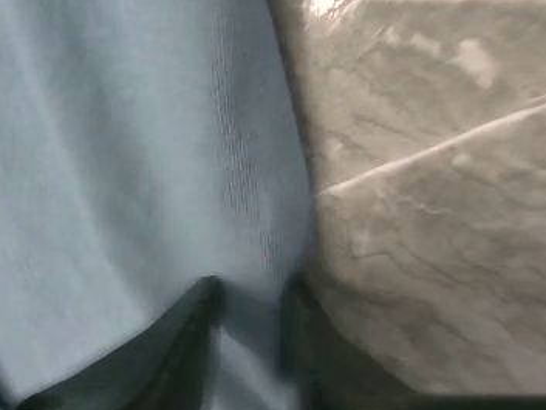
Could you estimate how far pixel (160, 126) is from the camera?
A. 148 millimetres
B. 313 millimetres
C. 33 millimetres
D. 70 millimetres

A. 148 millimetres

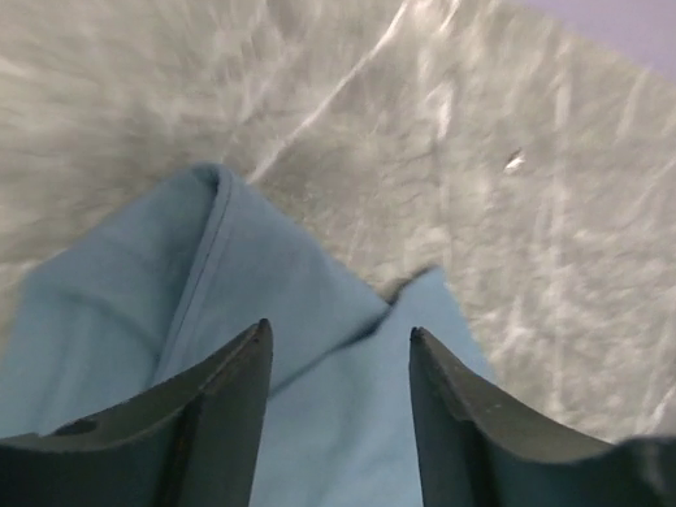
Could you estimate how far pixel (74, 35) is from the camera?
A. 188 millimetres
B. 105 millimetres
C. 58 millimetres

A. 188 millimetres

